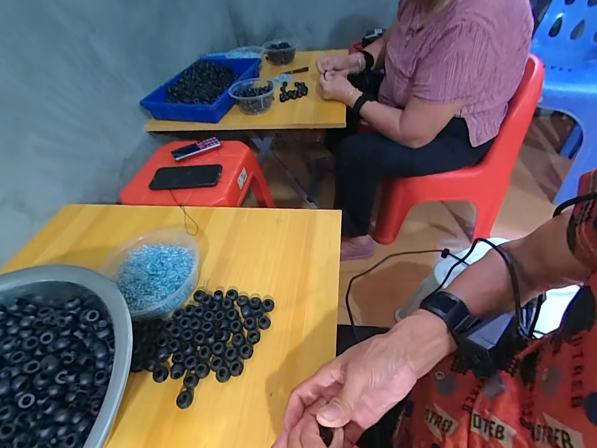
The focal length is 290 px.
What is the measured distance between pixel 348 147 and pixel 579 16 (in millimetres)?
1039

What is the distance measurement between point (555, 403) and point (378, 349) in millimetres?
129

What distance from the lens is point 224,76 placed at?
899 millimetres

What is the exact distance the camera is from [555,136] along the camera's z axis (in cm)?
119.3

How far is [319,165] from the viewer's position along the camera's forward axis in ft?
4.08

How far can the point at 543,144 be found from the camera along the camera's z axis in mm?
1196

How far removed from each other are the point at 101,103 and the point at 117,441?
2.246ft

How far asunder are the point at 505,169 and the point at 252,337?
2.819 feet

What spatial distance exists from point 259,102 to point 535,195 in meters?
1.07

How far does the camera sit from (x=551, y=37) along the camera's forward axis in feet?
3.39

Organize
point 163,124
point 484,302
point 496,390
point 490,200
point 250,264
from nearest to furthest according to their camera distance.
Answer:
point 496,390 → point 484,302 → point 250,264 → point 163,124 → point 490,200

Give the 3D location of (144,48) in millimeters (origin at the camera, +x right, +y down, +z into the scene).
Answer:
(-534, -608, 1004)

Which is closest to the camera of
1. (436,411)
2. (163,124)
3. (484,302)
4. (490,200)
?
(436,411)

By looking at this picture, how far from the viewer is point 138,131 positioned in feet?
2.64

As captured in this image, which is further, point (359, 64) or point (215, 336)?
point (359, 64)

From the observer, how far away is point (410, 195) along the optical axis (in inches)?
35.47

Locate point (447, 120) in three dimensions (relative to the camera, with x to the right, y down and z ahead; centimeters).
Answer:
(34.5, -24.1, 67.1)

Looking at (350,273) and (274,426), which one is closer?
(274,426)

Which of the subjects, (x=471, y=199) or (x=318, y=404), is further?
(x=471, y=199)

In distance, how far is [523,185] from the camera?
112.3 cm

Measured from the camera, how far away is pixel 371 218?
97.6cm

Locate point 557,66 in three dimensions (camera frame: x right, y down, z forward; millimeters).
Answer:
(900, -547, 1005)

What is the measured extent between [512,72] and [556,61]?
1.974ft
